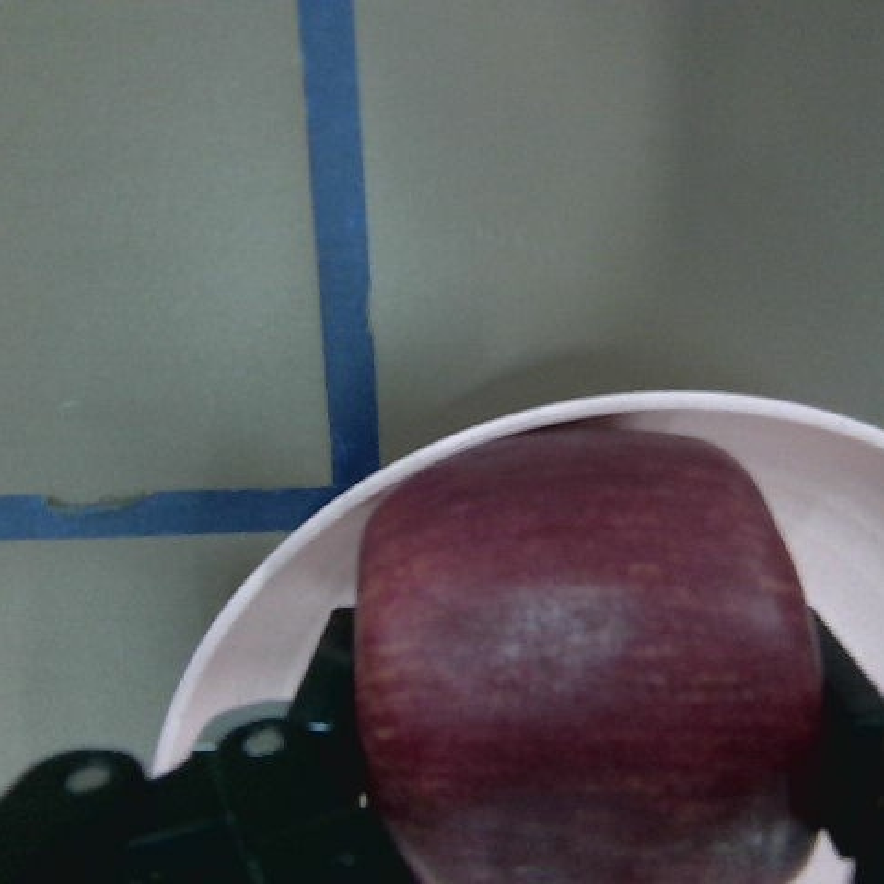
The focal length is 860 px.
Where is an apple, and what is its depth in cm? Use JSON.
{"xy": [590, 663], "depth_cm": 11.4}
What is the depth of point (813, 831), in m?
0.118
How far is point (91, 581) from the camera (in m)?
0.178
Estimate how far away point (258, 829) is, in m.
0.087
